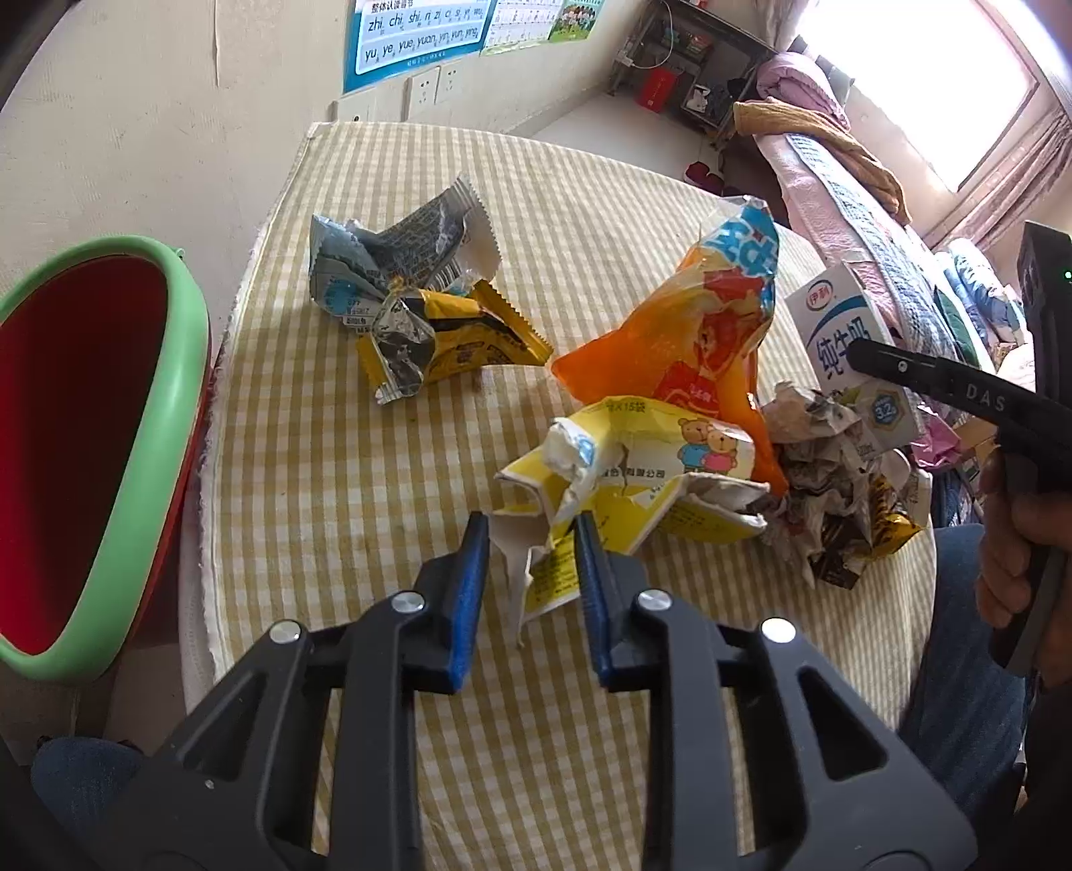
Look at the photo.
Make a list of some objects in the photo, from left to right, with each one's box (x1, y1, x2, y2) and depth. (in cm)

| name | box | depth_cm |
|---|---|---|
| silver blue snack wrapper | [309, 176, 501, 333] | 15.9 |
| yellow snack wrapper | [357, 280, 553, 405] | 14.8 |
| yellow snack wrapper | [491, 396, 770, 632] | 13.8 |
| orange plastic bag | [551, 198, 787, 497] | 15.0 |
| red box | [636, 68, 679, 113] | 161.0 |
| white milk carton | [785, 263, 921, 460] | 18.6 |

